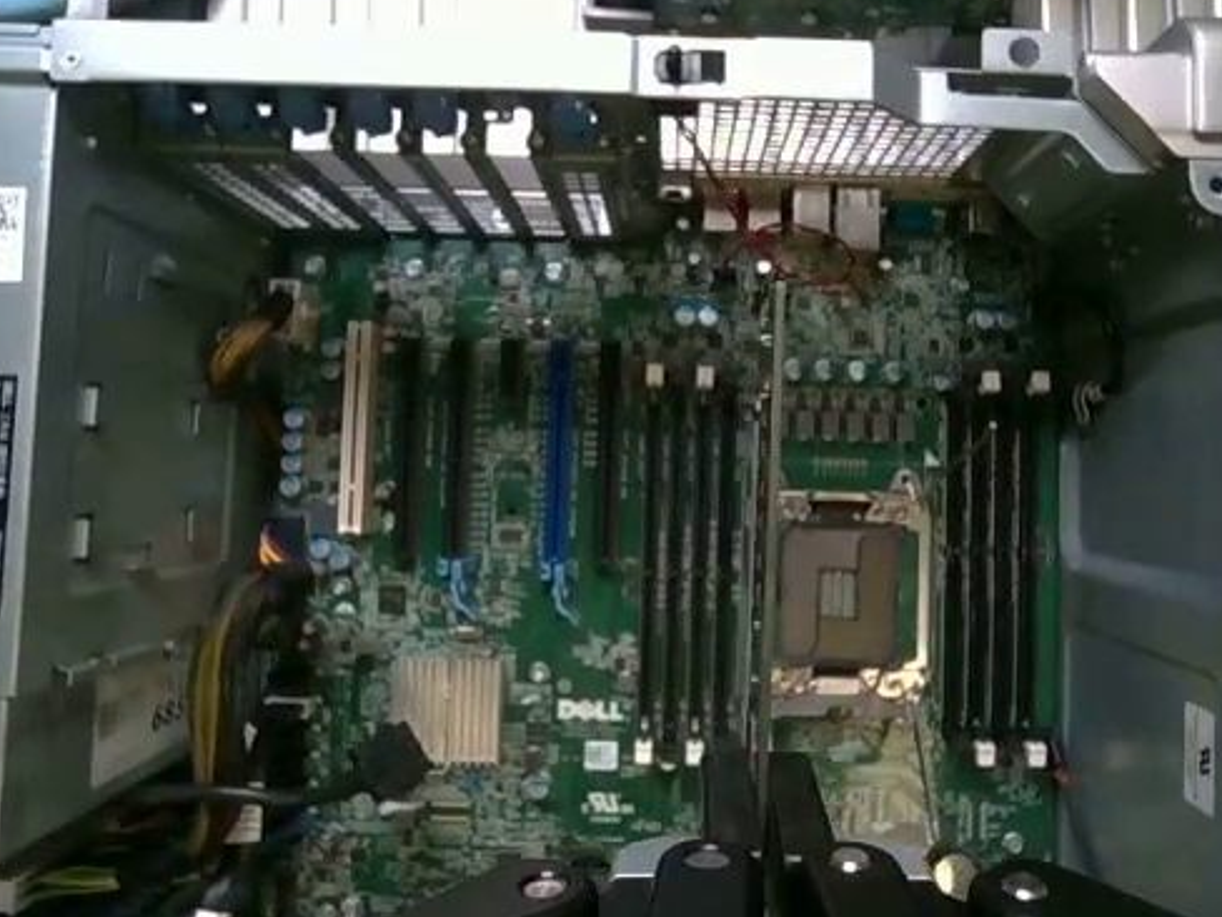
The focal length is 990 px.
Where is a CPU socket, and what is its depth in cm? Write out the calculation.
Location: (857, 549)
Endpoints: (851, 494), (851, 707)
Span in the image = 707 - 494 = 213 px
Real span ≈ 8.5 cm
Depth = focal length × real span / span in the image = 990 × 8.5 / 213 = 39.5 cm
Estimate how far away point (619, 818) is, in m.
0.399
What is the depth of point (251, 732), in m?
0.386
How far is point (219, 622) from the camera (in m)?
0.321
